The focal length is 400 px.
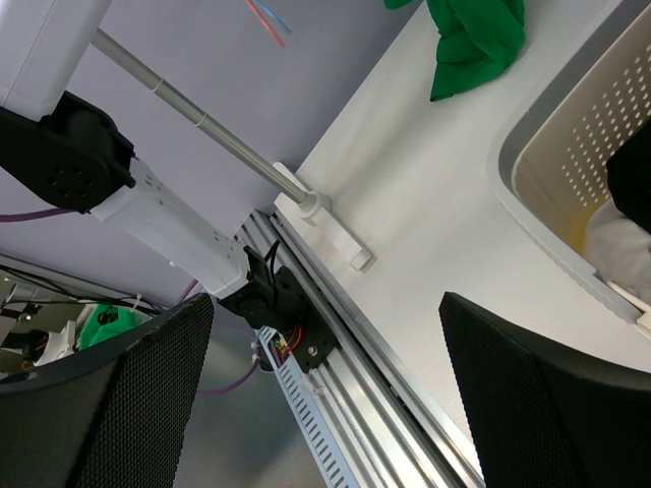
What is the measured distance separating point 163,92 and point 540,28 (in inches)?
19.68

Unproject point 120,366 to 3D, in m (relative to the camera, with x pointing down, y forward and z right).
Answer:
(0.025, 0.084, -0.045)

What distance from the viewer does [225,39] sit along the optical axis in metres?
0.666

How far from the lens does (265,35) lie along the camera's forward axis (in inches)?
27.18

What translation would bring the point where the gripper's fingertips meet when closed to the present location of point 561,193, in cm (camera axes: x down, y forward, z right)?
(-6.4, 17.3, 19.2)

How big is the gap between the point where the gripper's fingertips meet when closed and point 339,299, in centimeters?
44.3

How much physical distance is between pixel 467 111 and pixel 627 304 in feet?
1.430

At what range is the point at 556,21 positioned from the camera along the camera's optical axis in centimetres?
51.4

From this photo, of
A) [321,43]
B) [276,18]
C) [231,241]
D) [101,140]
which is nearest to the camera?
[101,140]

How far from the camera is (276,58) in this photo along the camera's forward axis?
2.353 feet

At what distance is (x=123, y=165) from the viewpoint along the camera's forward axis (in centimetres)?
37.9

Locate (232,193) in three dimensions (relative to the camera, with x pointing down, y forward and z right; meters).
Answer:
(-0.113, 0.821, -0.200)

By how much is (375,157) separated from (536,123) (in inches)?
15.53

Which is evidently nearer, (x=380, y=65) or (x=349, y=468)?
(x=349, y=468)

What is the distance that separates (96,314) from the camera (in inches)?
42.55

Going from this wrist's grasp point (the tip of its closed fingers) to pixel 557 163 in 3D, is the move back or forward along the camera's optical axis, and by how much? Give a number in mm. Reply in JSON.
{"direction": "forward", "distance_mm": 152}

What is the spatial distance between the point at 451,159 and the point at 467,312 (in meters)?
0.465

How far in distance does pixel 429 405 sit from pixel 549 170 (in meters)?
0.270

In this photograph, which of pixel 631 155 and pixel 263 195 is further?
pixel 263 195

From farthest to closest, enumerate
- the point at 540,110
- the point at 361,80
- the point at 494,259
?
the point at 361,80 → the point at 494,259 → the point at 540,110

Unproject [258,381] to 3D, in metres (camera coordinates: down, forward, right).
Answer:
(0.212, 0.632, -0.112)

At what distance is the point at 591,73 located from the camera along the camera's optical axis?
0.270 metres

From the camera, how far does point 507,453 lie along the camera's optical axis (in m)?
0.095

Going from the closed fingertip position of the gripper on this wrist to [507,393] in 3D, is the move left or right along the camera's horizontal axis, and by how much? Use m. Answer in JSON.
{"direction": "right", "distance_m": 0.044}

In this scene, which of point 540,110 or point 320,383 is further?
point 320,383

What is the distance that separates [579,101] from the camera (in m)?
0.279

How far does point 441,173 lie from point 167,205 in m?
0.355
